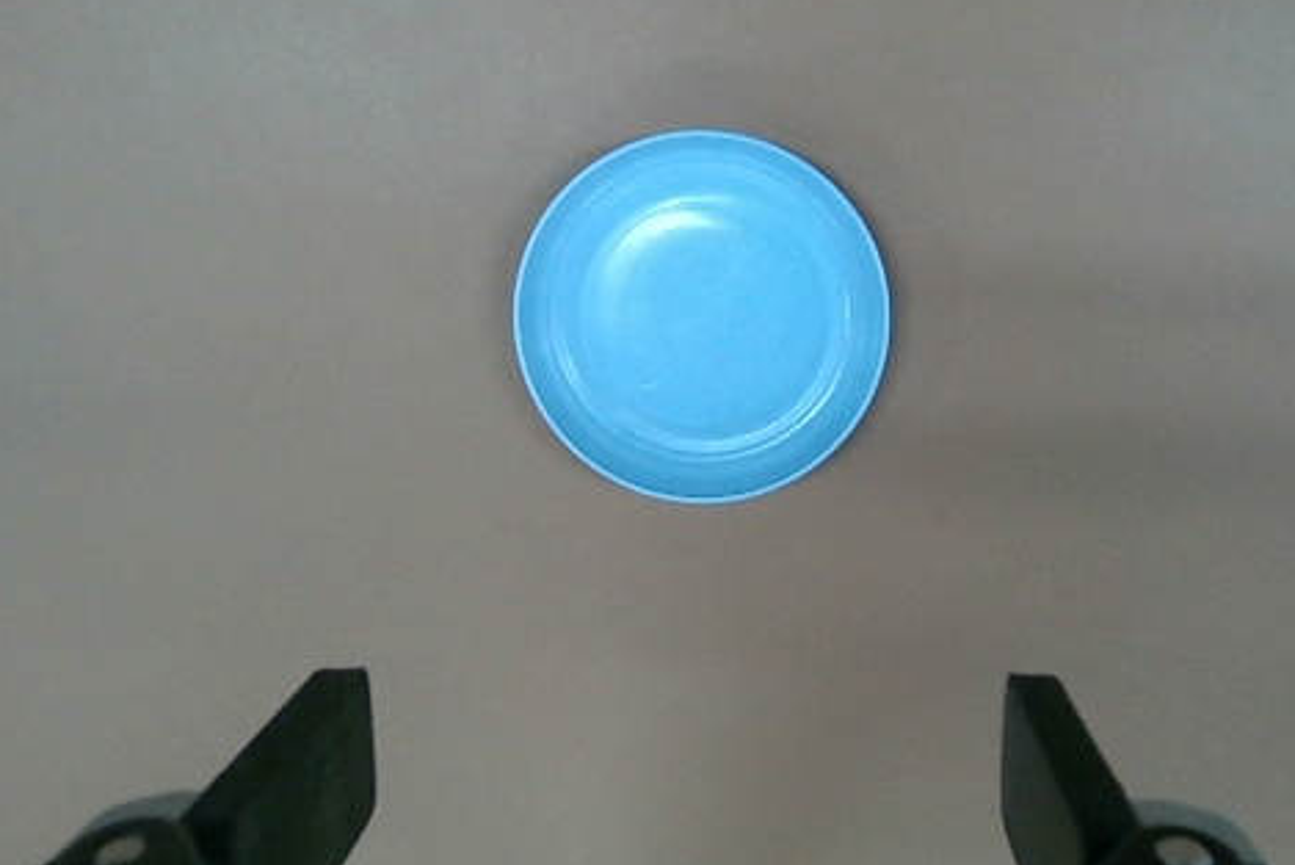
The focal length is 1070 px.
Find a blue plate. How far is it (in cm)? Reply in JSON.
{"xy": [699, 305], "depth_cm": 58.6}
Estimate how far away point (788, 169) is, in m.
0.559
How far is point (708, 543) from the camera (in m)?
0.613
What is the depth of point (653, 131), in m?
0.576
